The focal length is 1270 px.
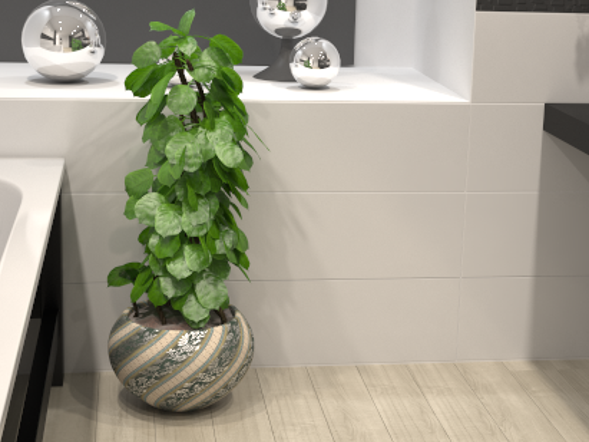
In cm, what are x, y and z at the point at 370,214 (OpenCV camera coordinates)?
(24, -2, 393)

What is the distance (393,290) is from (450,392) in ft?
1.23

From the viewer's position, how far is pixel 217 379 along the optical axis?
3.53 meters

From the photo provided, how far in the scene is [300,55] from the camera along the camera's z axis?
3.99 meters

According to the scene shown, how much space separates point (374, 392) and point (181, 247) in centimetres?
78

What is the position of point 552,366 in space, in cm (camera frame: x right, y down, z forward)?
(83, 47, 408)

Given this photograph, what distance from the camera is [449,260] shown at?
13.1 feet

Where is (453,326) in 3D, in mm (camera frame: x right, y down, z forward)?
(510, 337, 4059)

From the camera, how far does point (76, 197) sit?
381 centimetres

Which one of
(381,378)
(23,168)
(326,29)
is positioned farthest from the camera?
(326,29)

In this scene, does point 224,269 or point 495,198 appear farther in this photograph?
point 495,198

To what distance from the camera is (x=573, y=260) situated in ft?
13.3

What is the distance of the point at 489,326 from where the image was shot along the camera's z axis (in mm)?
4079

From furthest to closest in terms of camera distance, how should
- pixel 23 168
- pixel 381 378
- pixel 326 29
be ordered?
pixel 326 29 → pixel 381 378 → pixel 23 168

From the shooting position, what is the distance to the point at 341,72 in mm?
4493

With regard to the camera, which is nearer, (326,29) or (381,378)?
(381,378)

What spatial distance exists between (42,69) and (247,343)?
1099mm

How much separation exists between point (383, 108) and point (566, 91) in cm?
58

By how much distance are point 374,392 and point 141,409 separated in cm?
70

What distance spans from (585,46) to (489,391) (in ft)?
3.61

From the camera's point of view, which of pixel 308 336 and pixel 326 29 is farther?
pixel 326 29

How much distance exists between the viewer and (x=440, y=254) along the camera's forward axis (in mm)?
3995

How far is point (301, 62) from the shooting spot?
3.99 m
